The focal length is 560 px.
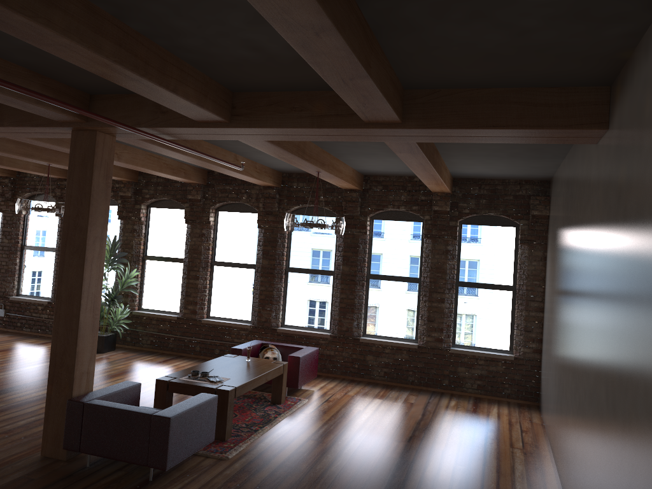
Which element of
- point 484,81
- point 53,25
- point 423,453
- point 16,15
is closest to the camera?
point 16,15

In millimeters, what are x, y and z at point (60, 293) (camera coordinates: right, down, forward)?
(-2507, 707, 5332)

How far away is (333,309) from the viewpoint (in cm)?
955

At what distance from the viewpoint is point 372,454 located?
5925 millimetres

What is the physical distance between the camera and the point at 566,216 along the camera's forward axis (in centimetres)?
618

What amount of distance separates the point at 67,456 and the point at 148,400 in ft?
6.85

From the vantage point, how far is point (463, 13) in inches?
116

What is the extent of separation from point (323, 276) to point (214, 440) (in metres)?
4.20

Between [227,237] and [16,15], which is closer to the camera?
[16,15]

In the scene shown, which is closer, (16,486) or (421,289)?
(16,486)

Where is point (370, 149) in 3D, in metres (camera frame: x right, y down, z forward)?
(0.56, -0.86, 7.03)

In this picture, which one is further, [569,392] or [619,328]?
[569,392]

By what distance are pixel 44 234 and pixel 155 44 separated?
9.25 metres

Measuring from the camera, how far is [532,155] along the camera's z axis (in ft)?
21.8

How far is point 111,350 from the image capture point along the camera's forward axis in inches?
400

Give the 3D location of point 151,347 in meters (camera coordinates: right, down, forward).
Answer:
(-3.22, 2.39, 10.44)

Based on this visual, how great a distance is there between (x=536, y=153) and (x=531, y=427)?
3.55m

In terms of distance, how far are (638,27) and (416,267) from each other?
21.7ft

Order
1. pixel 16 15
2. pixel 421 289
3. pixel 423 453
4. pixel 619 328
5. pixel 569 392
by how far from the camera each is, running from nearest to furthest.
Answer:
pixel 16 15, pixel 619 328, pixel 569 392, pixel 423 453, pixel 421 289

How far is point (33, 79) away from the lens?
4.60 m

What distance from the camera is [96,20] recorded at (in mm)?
3179

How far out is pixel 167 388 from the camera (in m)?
6.20

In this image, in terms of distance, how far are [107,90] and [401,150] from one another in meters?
2.77
